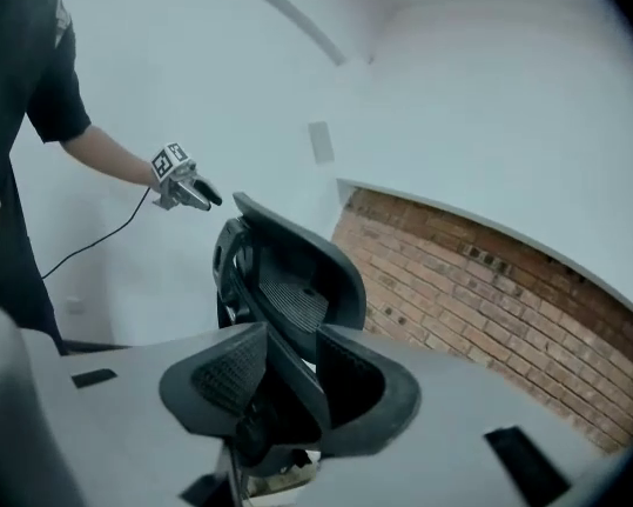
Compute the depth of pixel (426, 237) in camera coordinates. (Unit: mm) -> 774 millimeters
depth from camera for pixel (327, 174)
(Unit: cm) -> 95.2 centimeters
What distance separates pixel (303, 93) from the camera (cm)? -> 77.7 centimeters
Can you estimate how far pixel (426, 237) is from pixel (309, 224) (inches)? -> 23.9 inches
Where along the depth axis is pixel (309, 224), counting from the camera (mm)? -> 998 millimeters
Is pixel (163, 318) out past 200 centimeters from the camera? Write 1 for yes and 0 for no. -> 0
